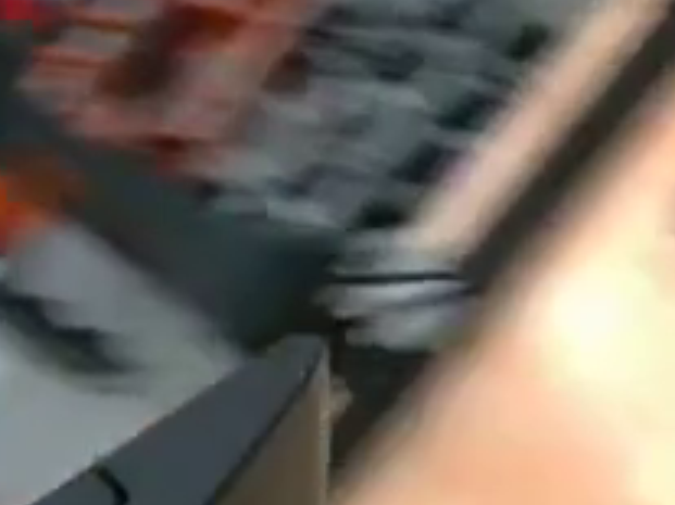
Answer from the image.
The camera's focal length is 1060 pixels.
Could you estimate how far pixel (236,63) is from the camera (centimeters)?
234.7cm.
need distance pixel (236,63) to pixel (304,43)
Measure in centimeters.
15.8cm.
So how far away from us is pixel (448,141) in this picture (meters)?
2.402m.
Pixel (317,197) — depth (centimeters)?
242.2cm.
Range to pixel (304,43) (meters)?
2.329m.
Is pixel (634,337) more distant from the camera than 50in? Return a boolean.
False
